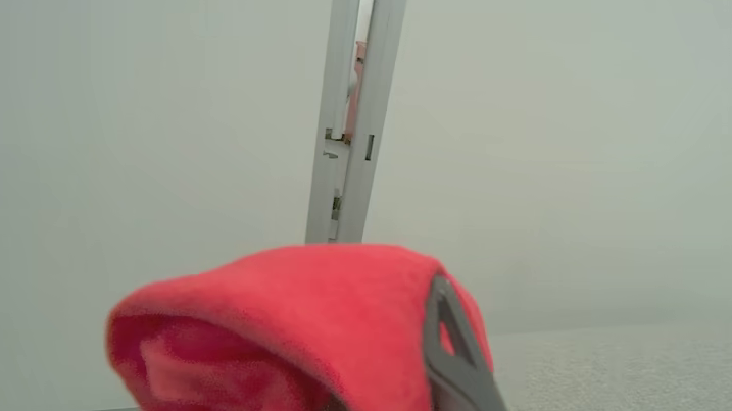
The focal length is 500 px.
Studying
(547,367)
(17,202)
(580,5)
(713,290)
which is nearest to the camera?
(547,367)

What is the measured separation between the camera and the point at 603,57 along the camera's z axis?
0.707 metres

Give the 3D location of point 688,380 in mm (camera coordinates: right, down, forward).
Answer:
(324, 176, 470)

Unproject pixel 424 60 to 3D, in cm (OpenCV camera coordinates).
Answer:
(7.3, -18.1, 64.1)

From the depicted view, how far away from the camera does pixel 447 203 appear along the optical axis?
2.387 ft

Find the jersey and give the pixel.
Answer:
(252,372)

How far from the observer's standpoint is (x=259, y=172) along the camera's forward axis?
637 mm

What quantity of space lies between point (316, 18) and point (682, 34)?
0.542 metres

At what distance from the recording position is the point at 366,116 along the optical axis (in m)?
0.652

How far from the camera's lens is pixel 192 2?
0.546 m

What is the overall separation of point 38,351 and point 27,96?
0.320 metres

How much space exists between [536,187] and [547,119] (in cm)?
10.3

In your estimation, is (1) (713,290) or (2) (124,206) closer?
(2) (124,206)

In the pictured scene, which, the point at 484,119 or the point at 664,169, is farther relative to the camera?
the point at 664,169

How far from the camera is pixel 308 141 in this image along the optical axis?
2.107 ft

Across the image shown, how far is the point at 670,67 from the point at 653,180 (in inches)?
7.24

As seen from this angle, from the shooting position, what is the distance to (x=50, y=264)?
60.1 cm

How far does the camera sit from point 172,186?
2.004ft
